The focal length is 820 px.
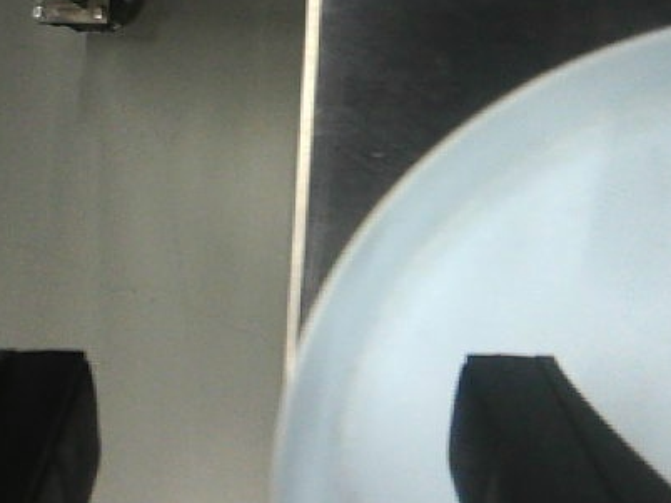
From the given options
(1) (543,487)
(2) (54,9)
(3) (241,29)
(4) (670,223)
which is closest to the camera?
(1) (543,487)

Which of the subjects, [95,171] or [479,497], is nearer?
[479,497]

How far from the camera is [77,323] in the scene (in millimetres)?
1084

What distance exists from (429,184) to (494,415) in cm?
6.5

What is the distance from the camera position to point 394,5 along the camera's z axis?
0.177 m

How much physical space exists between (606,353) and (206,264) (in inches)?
35.61

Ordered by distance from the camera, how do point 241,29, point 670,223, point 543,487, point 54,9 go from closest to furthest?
1. point 543,487
2. point 670,223
3. point 54,9
4. point 241,29

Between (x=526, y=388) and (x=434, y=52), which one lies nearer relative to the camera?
(x=526, y=388)

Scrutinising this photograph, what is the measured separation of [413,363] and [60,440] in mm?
92

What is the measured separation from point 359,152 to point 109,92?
975mm

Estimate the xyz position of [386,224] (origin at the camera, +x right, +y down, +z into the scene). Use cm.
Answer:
(1.0, -0.5, 16.1)

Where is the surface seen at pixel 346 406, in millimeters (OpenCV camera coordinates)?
(2, 32, 174)

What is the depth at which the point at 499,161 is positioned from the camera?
166 millimetres

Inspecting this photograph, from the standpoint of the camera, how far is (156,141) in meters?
1.069

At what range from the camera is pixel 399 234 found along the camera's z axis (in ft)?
0.543

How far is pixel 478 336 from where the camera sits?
6.89 inches

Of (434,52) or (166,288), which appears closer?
(434,52)

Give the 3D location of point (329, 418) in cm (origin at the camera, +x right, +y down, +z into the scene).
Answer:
(-0.1, 3.4, 17.2)

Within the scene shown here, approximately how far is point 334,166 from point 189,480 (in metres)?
0.945

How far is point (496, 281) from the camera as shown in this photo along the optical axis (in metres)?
0.174

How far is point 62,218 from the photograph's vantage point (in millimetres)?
1092

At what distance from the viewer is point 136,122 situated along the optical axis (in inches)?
42.33
